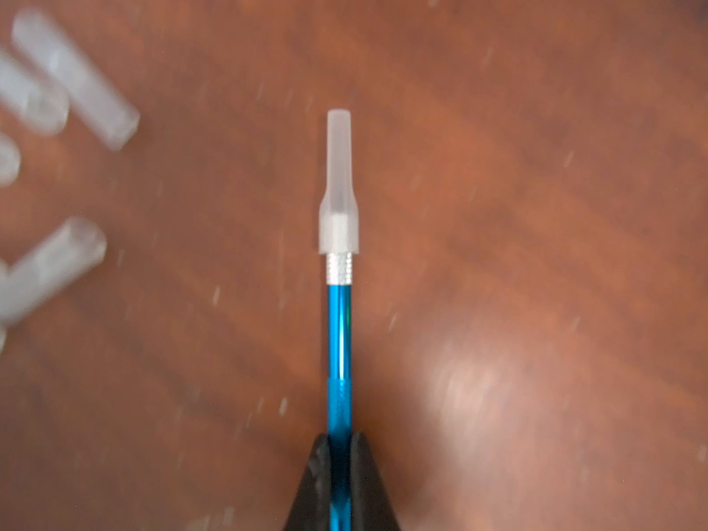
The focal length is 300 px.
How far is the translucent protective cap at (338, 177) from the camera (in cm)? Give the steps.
Real span: about 4.5 cm
Endpoints: (338, 109), (338, 252)
Span in pixels = 252 - 109 = 143 px
Depth = focal length * real span / span in pixels = 300 * 4.5 / 143 = 9.4 cm
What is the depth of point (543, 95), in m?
0.101
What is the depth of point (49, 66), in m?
0.108
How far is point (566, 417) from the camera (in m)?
0.098
